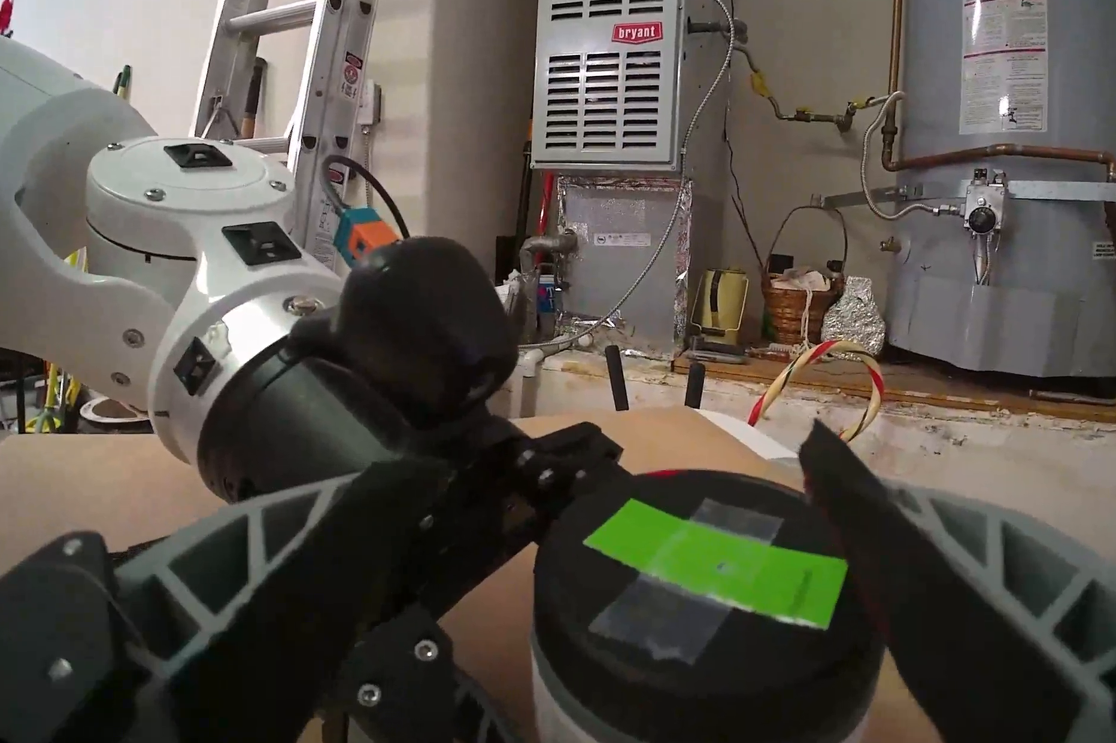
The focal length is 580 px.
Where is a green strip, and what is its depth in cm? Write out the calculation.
Position in the image: (782, 582)
Edge pixels: (598, 528), (838, 597)
Size in the image = sqrt((838 - 598)**2 + (597 - 528)**2) = 250 px
Actual size ~ 5.0 cm
Distance from the camera = focal length * actual size / size in the image = 580 * 5.0 / 250 = 11.6 cm
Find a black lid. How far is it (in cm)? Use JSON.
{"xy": [771, 685], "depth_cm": 8.5}
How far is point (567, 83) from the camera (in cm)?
133.2
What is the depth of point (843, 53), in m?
1.764
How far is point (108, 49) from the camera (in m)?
1.805
